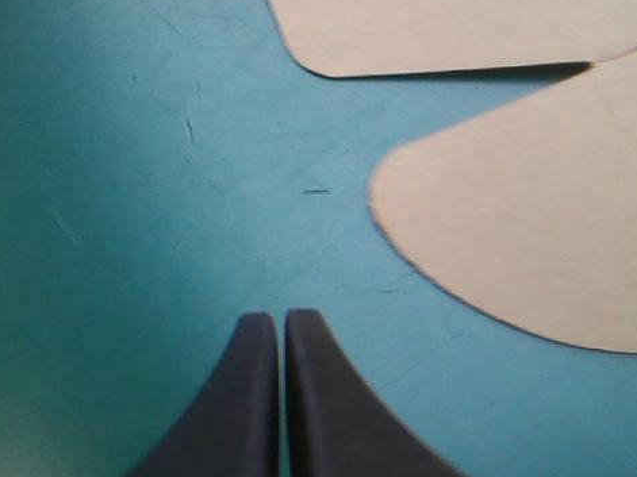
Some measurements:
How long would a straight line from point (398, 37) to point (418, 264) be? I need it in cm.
~8.8 cm.
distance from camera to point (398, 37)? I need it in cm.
~25.3 cm.
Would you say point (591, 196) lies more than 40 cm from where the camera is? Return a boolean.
False
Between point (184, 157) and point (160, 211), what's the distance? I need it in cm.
~2.2 cm.
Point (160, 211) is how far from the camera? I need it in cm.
~23.0 cm.
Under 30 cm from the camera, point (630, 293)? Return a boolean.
True
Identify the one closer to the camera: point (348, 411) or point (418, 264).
Point (348, 411).
